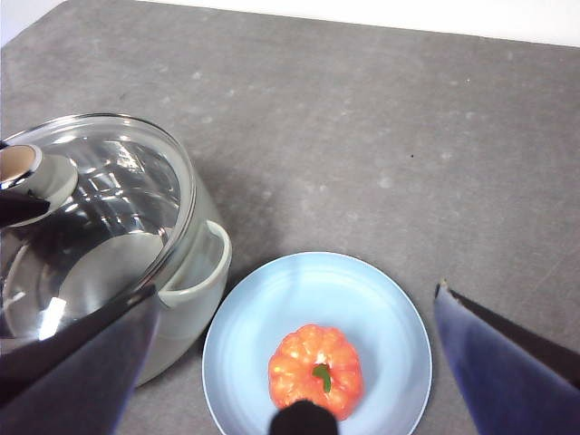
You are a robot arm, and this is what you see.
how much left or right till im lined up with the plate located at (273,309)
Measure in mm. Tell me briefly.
24 mm to the left, roughly.
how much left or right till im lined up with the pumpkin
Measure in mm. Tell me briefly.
15 mm to the right, roughly.
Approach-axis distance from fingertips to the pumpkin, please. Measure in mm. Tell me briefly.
138 mm forward.
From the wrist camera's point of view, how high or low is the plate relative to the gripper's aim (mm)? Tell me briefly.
163 mm down in the tool frame.
